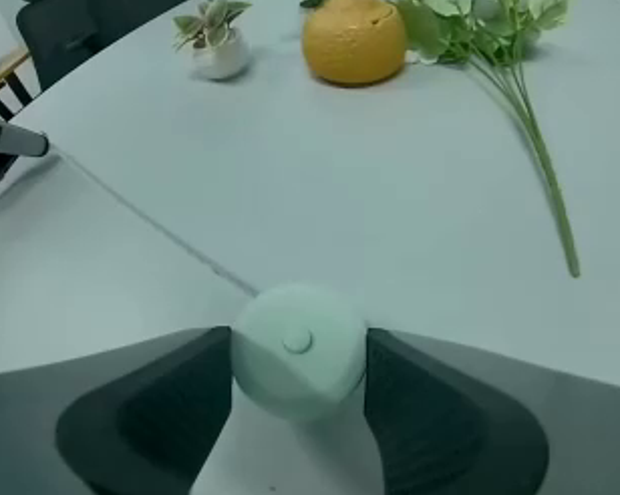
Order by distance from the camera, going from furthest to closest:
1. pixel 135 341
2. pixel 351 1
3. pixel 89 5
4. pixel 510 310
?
pixel 89 5 > pixel 351 1 > pixel 135 341 > pixel 510 310

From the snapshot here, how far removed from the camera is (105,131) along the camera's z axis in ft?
0.934

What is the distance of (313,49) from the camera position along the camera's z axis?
0.229 meters

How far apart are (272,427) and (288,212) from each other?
0.117 metres

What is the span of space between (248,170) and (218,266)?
0.256 ft

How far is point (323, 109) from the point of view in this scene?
0.236 m

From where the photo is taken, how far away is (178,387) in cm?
8.1

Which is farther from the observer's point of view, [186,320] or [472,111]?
[472,111]

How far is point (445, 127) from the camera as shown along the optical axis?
0.662 feet

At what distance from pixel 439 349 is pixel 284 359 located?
5.7 centimetres

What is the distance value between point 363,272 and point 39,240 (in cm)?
26.6

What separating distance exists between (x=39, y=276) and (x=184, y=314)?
0.142m

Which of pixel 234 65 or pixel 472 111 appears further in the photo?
pixel 234 65

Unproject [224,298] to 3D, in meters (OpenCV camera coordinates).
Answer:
(-0.046, 0.029, 0.164)

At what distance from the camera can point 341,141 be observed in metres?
0.212

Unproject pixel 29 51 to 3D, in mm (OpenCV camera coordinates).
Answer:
(-1325, -842, 893)

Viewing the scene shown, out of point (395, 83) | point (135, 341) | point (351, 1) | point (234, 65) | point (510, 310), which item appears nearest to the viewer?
point (510, 310)

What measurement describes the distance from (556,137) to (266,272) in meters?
0.223

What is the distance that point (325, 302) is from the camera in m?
0.128

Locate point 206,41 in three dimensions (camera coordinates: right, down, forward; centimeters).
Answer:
(-10.7, -20.7, 25.3)

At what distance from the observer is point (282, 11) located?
0.399 metres

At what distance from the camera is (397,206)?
17.6cm

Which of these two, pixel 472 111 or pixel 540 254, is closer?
pixel 540 254
